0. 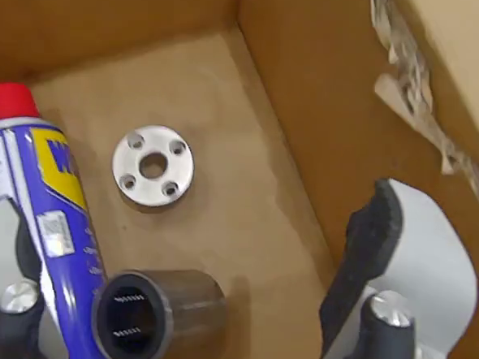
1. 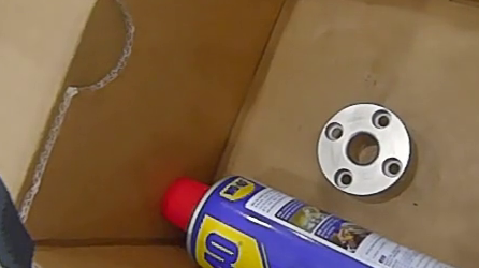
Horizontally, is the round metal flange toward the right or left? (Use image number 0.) left
